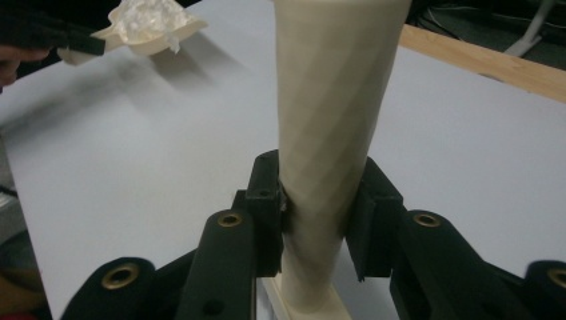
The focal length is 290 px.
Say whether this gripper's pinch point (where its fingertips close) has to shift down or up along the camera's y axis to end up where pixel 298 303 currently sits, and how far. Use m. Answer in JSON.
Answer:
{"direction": "down", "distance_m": 0.067}

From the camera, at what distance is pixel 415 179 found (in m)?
0.273

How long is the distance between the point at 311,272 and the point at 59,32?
1.349ft

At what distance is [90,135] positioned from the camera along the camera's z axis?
14.65 inches

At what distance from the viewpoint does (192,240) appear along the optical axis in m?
0.260

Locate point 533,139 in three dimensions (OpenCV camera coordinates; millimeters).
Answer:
(251, -20, 288)

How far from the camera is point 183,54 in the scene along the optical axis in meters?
0.479

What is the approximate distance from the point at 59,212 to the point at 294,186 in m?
0.322

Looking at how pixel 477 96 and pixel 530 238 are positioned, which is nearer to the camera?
pixel 530 238

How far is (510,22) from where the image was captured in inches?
61.88

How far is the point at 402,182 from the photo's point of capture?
273mm

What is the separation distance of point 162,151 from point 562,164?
405 mm

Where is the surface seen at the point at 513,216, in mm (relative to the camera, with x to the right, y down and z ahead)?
(192, 47, 240)

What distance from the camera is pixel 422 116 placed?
1.065 feet

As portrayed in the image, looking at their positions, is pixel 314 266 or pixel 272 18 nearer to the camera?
pixel 314 266

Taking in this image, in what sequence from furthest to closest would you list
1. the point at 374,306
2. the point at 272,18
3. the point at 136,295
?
the point at 272,18 > the point at 374,306 > the point at 136,295

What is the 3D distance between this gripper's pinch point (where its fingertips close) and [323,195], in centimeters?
3.4

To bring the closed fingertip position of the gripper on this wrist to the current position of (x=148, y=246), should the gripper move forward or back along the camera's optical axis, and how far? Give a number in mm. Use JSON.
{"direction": "forward", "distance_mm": 149}

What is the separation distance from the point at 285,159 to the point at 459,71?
0.385 metres

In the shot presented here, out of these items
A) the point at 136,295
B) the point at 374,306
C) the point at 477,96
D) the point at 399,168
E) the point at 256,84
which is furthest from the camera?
the point at 256,84

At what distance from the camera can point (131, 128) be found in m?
0.370

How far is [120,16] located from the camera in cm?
40.3

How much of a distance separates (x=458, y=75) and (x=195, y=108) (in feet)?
1.113

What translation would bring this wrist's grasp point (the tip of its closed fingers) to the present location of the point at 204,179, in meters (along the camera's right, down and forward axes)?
(-0.090, 0.014, 0.190)

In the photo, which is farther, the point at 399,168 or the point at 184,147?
the point at 184,147

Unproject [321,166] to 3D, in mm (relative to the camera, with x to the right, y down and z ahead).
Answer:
(10, 2, 72)
